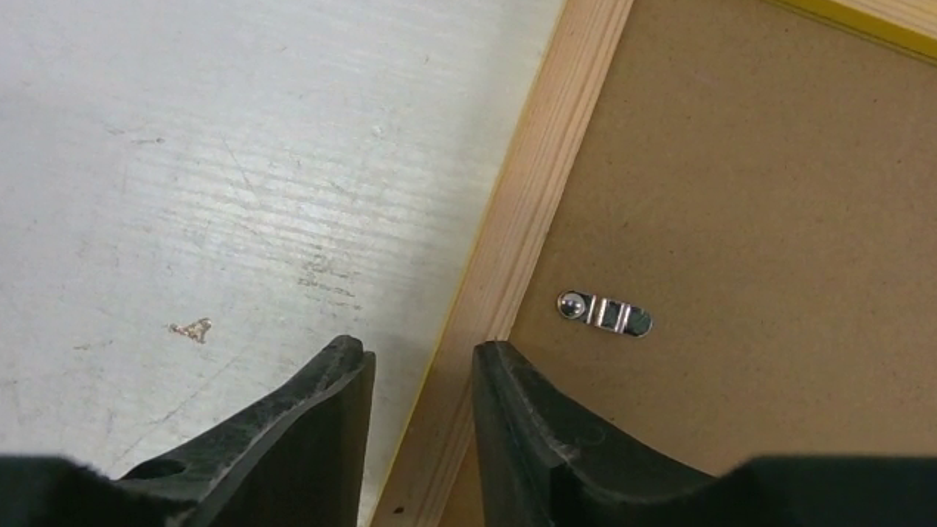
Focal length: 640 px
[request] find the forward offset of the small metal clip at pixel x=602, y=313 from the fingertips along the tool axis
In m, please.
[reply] Around 0.015 m.
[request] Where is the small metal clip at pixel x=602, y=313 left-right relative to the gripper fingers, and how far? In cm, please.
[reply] 4.7 cm right.
